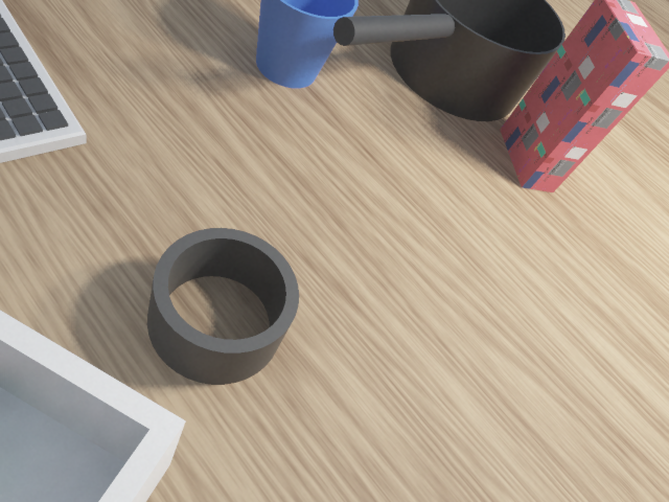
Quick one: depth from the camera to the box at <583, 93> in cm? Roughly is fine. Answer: The camera is 54 centimeters from the box at <583, 93>.
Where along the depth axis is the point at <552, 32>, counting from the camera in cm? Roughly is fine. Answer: It's roughly 67 centimeters from the lens.
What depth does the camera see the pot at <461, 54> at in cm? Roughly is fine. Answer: Depth: 60 centimeters.
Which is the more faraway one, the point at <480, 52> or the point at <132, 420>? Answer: It would be the point at <480, 52>.
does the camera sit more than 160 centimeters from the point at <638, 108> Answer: no
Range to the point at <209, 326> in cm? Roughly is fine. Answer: 41 centimeters.
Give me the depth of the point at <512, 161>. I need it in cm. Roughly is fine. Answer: It's about 64 centimeters away.
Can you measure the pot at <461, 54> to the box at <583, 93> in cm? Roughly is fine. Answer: approx 13 centimeters
